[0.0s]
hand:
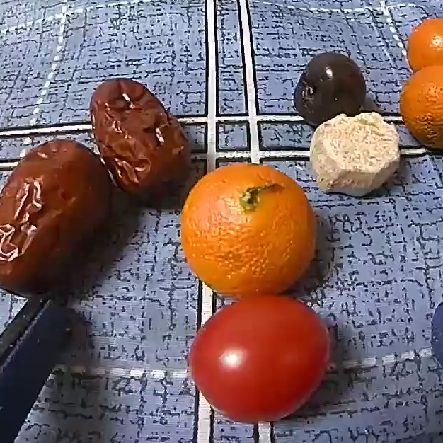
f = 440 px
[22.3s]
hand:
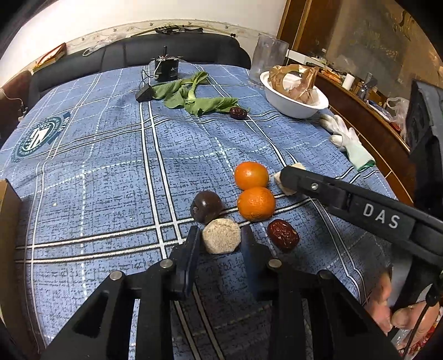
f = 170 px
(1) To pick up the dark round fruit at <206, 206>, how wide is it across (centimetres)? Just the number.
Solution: 2.6
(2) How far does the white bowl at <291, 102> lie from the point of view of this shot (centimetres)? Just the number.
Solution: 25.0
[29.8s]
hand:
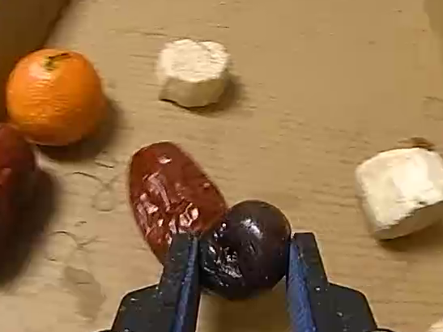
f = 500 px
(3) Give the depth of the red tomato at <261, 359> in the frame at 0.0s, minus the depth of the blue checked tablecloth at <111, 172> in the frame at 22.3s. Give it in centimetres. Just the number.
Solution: -6.4
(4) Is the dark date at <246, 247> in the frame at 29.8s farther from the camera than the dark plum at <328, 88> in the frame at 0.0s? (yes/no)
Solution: no
